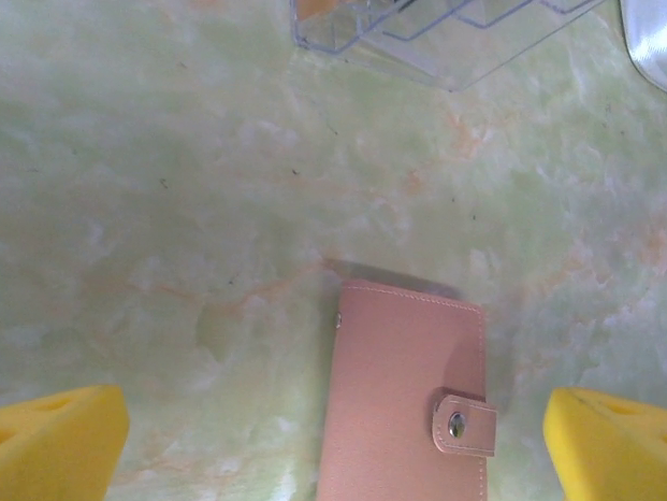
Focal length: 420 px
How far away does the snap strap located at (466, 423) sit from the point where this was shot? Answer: 6.9 inches
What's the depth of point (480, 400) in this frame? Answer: 7.2 inches
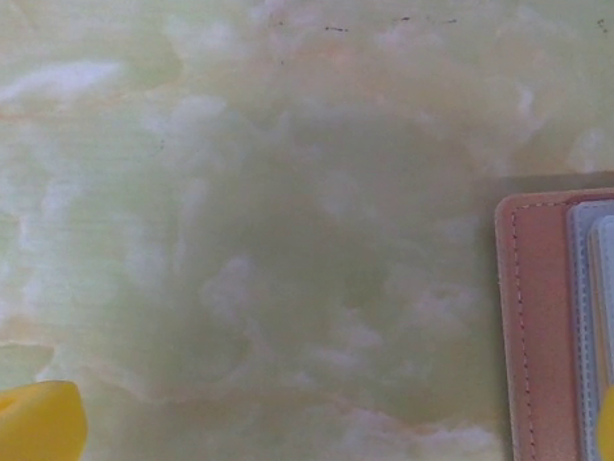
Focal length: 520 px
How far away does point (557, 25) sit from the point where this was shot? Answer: 4.9 inches
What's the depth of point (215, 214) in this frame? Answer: 4.8 inches
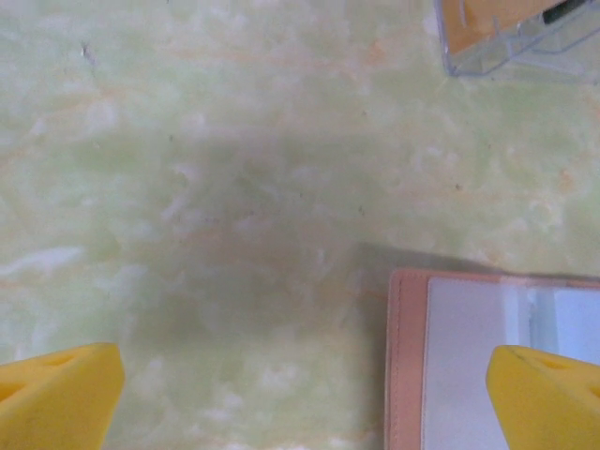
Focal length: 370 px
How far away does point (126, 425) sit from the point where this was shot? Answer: 5.5 inches
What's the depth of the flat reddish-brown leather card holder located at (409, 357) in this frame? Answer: 6.3 inches
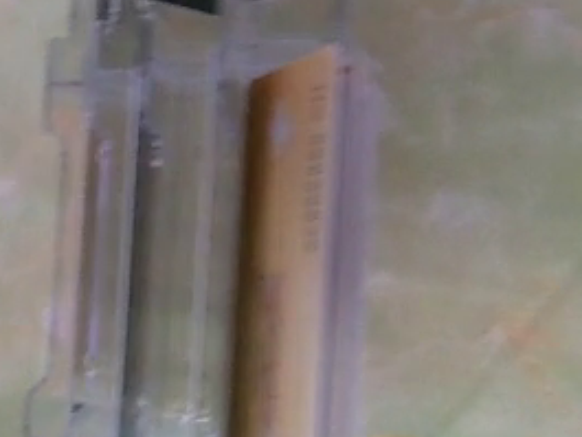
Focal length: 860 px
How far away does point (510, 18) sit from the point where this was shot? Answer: 9.0 inches
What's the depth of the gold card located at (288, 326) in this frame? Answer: 5.4 inches
